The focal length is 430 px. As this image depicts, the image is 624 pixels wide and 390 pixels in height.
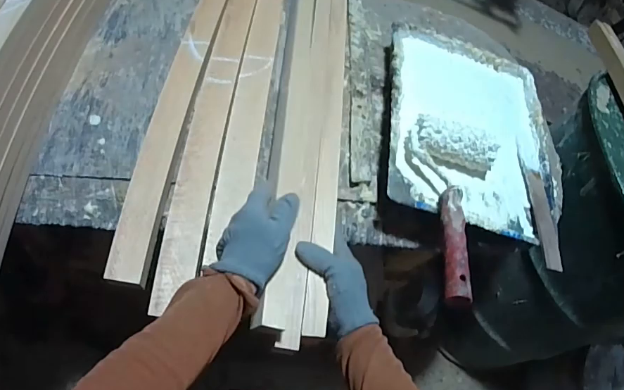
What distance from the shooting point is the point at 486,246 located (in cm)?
59.6

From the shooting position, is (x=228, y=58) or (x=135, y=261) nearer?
(x=135, y=261)

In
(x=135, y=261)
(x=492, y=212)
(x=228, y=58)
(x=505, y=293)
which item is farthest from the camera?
(x=505, y=293)

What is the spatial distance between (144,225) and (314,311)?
0.22 m

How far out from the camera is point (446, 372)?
1360mm

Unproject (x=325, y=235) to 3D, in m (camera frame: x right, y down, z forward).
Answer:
(0.016, 0.046, 0.488)

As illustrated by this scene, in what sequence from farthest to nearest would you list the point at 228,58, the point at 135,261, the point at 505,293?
the point at 505,293, the point at 228,58, the point at 135,261

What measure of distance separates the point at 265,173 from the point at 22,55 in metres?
0.36

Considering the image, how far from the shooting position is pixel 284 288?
1.421 ft

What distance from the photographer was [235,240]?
41.4 centimetres

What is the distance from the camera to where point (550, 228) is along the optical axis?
1.817 feet

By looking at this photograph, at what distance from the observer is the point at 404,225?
57.7 centimetres

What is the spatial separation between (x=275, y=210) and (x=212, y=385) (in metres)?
0.94

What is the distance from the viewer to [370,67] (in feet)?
2.31

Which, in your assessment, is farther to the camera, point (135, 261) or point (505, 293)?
point (505, 293)

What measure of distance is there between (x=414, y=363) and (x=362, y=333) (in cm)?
103.8

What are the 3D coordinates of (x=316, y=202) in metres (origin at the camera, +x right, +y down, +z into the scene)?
(0.005, 0.009, 0.507)

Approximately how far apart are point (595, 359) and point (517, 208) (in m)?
0.89

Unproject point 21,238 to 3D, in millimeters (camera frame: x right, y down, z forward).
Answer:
(-768, 87, 956)

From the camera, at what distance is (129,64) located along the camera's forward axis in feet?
2.05

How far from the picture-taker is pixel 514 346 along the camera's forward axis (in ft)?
3.52

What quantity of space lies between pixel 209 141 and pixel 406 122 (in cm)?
26.7
